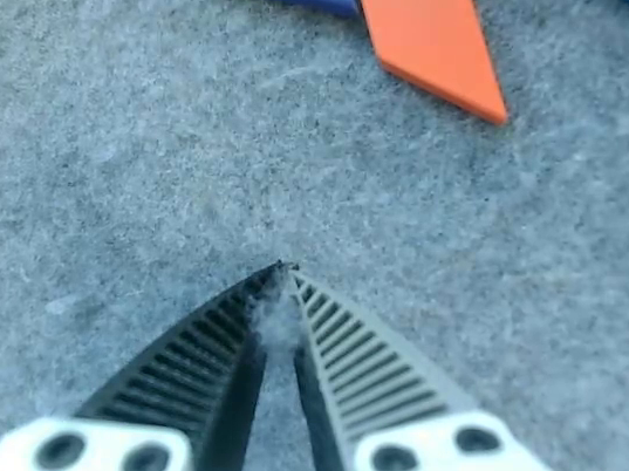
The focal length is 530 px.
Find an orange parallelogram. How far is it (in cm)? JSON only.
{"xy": [419, 11], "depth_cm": 12.8}
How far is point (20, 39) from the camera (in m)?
0.173
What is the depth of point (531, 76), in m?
0.128
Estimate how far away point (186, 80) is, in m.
0.154
